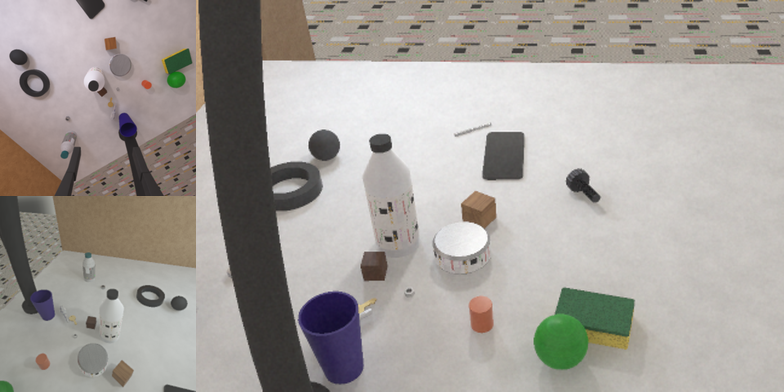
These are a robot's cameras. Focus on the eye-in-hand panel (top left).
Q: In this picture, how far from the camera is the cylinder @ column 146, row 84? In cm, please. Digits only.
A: 50.9
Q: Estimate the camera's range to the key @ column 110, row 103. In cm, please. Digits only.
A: 57.8
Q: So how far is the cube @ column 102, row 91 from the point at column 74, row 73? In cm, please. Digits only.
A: 14.1
